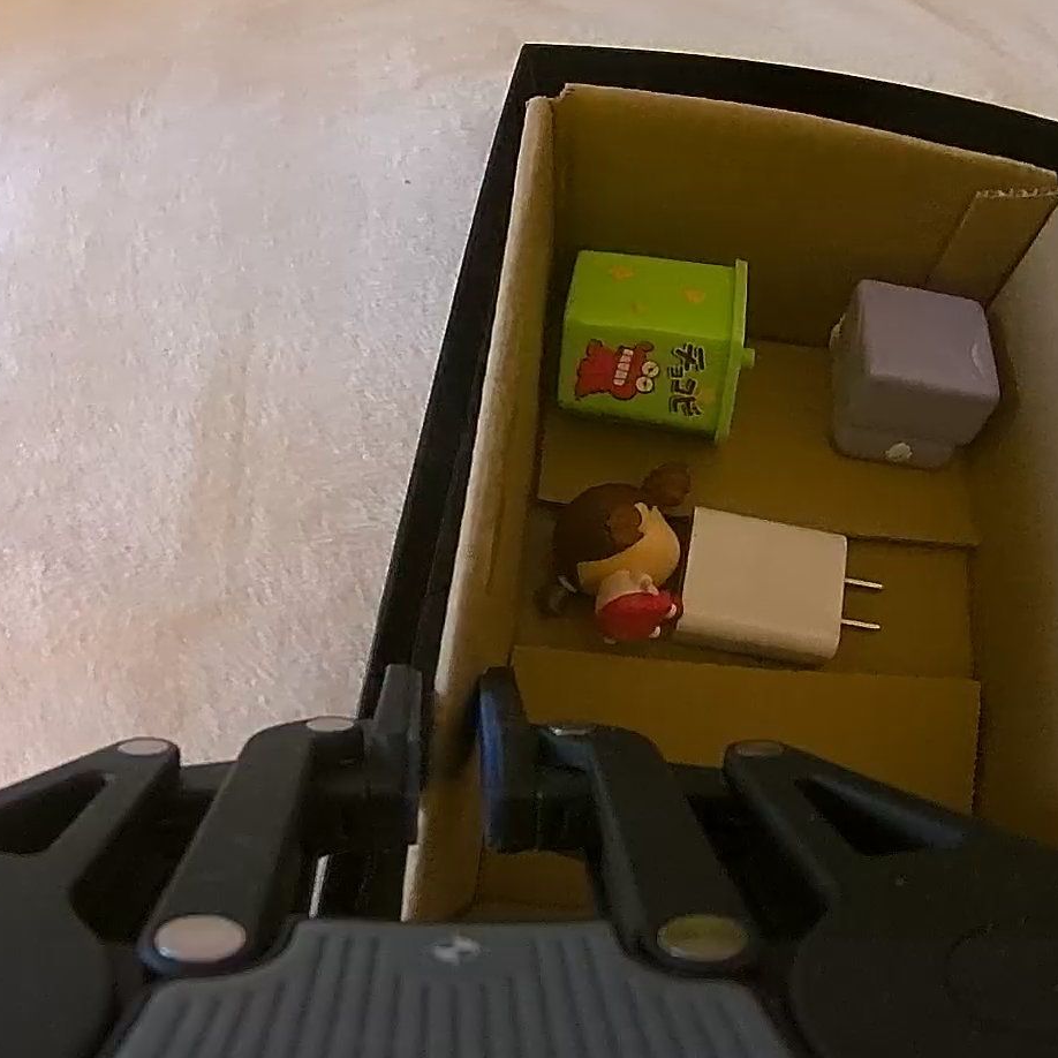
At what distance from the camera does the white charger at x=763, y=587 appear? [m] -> 0.217 m.
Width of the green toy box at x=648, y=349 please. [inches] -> 1.9 in.
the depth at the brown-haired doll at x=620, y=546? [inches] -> 8.6 in.
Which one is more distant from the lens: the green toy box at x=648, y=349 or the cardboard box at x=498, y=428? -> The green toy box.
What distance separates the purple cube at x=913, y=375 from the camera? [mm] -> 210 mm.
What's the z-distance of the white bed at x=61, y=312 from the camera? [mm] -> 321 mm.
